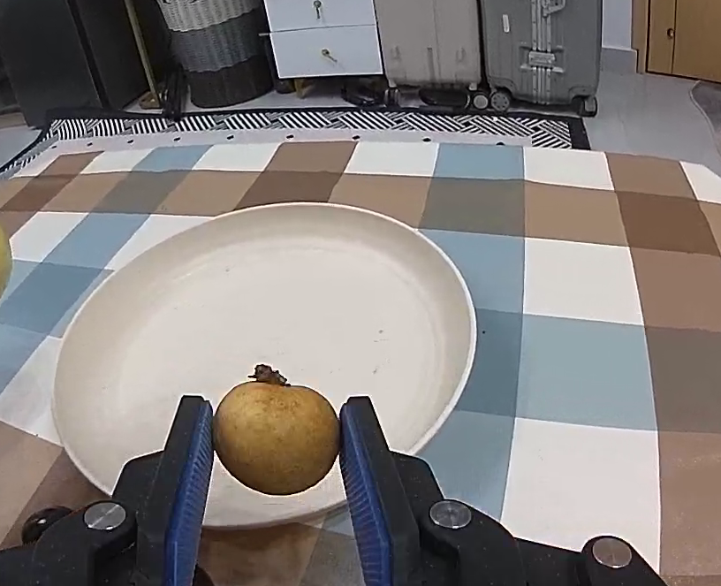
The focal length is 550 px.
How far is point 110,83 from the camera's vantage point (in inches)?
69.33

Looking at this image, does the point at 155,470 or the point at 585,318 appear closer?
the point at 155,470

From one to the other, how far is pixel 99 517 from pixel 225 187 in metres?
0.344

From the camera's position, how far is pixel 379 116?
1524mm

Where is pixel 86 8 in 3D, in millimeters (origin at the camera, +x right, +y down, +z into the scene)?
(-935, -1018, 1546)

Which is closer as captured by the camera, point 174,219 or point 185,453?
point 185,453

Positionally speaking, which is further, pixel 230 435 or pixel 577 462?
pixel 577 462

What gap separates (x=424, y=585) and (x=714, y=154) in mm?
1567

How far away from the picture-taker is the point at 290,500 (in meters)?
0.189

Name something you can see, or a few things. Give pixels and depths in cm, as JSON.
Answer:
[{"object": "small brown fruit", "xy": [277, 439], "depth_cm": 10.7}]

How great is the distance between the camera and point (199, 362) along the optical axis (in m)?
0.257

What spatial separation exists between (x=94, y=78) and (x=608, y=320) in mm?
1989

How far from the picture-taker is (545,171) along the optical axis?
0.363 m

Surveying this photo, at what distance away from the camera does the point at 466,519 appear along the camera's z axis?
0.081 m

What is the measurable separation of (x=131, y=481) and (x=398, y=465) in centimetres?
5.0

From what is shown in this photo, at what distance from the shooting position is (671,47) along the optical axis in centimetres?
158.7

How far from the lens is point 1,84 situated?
1.928 m

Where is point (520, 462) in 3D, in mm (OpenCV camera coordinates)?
(65, 67, 203)
